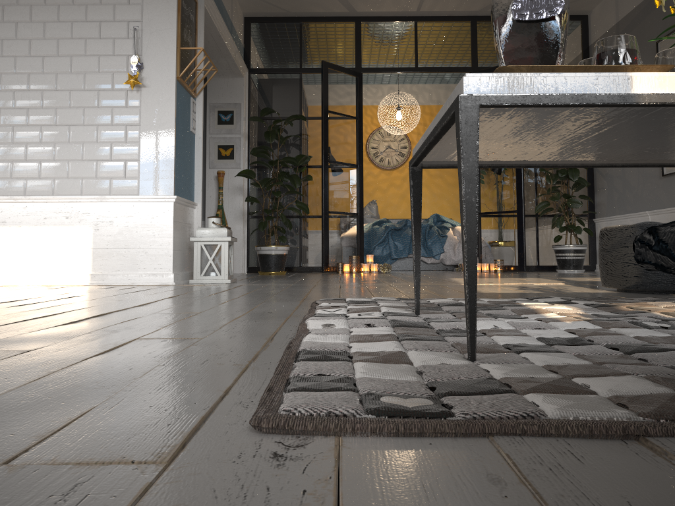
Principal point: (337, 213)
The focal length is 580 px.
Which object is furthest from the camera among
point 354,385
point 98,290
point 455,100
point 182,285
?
point 182,285

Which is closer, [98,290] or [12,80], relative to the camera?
[98,290]

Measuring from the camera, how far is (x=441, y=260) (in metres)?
7.07

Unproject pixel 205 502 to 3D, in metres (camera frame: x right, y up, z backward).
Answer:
(-0.10, -0.23, -0.45)

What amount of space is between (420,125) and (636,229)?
6.79m

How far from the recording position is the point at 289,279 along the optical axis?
15.0 ft

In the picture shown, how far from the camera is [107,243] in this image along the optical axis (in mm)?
3901

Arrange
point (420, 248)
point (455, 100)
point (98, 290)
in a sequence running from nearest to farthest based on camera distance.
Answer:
point (455, 100) < point (420, 248) < point (98, 290)

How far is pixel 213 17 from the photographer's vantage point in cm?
507

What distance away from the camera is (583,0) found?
21.2ft

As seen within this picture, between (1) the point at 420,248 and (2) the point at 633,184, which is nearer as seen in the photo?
(1) the point at 420,248

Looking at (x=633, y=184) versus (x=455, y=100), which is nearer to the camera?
(x=455, y=100)

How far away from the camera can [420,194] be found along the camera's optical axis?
66.3 inches

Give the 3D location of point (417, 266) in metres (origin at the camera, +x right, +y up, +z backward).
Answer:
(0.23, -0.15, -1.68)

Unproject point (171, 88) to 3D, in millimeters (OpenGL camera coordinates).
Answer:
(-1122, 844, -3949)

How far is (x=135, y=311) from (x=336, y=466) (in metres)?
1.69

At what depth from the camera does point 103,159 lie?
392 cm

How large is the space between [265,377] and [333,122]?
5659mm

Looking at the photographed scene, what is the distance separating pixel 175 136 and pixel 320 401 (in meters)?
3.50

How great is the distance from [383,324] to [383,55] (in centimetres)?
584

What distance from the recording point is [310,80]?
682 centimetres

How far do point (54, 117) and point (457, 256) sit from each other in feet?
15.4

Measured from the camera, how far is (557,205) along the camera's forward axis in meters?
6.70
